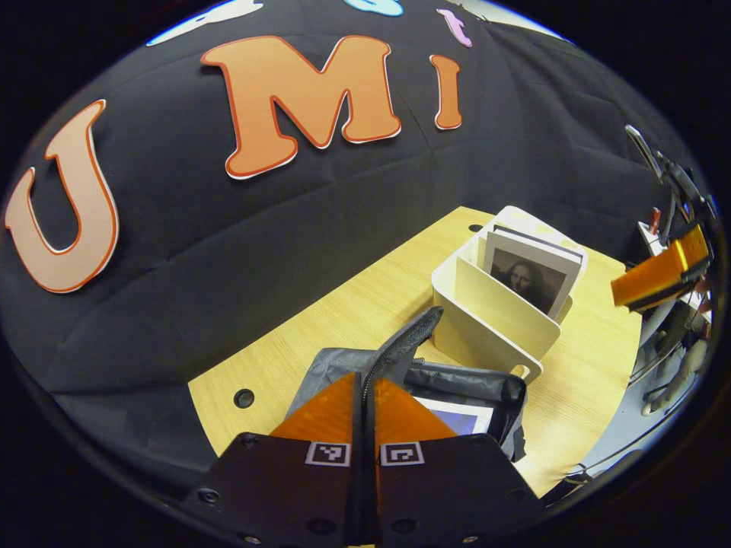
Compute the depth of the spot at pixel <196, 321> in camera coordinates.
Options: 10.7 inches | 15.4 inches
15.4 inches
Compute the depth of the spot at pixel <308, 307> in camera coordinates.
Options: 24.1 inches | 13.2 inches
24.1 inches
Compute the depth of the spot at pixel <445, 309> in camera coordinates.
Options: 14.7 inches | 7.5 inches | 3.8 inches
14.7 inches
